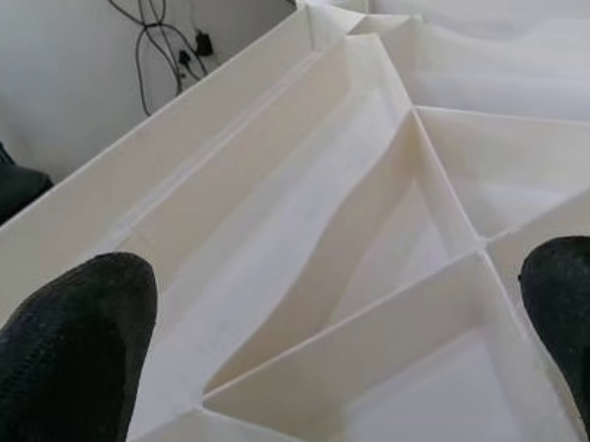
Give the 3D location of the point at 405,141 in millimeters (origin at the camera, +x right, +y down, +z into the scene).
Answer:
(39, -28, 211)

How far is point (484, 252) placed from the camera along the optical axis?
0.15 meters

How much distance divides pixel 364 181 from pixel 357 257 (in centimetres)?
2.5

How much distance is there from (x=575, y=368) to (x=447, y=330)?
0.07 meters

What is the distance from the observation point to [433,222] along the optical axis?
199 mm

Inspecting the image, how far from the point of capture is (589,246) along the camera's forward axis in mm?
91

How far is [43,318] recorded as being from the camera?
7.5 cm

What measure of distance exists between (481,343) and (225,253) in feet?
0.31

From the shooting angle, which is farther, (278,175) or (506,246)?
(278,175)

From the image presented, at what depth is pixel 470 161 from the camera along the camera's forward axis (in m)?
0.21

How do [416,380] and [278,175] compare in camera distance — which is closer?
[416,380]

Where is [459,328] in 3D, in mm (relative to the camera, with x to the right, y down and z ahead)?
(42, 28, 156)

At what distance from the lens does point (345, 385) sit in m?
0.15

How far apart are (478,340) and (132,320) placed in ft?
0.32

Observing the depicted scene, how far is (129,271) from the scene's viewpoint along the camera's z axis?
3.71 inches

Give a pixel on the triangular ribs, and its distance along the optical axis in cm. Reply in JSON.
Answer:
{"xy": [417, 249], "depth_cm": 19.4}

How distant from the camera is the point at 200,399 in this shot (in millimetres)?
135
